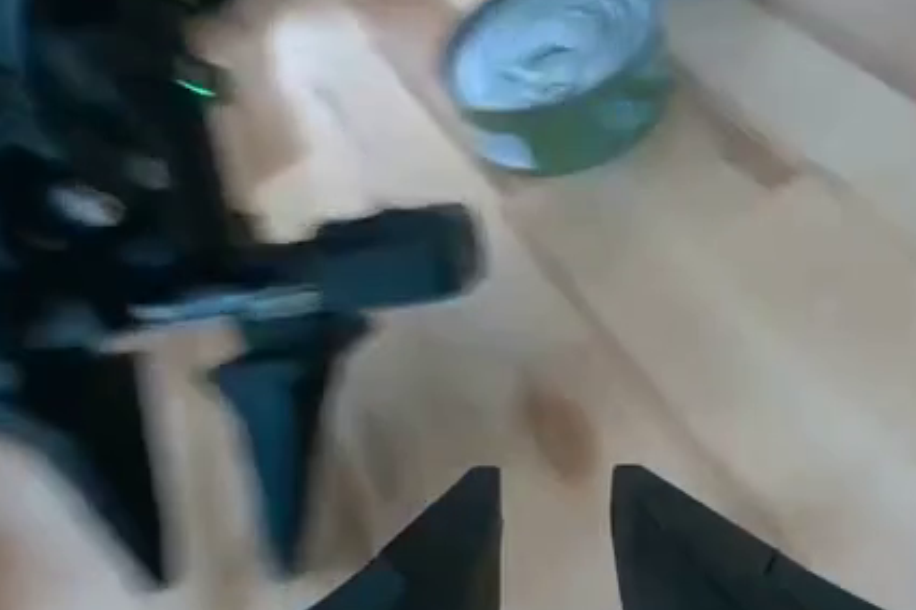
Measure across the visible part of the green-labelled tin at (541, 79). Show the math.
True size ≈ 8.2 cm
Endpoints: (445, 79), (671, 79)
Size in pixels = 671 - 445 = 226 px
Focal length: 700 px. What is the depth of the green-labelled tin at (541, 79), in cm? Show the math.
Depth = focal length · true size / size in pixels = 700 · 8.2 / 226 = 25.4 cm
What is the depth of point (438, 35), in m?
0.33
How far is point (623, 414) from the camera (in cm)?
20.0
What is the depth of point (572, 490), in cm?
19.3
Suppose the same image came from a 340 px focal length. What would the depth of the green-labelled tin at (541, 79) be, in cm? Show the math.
Depth = focal length · true size / size in pixels = 340 · 8.2 / 226 = 12.3 cm
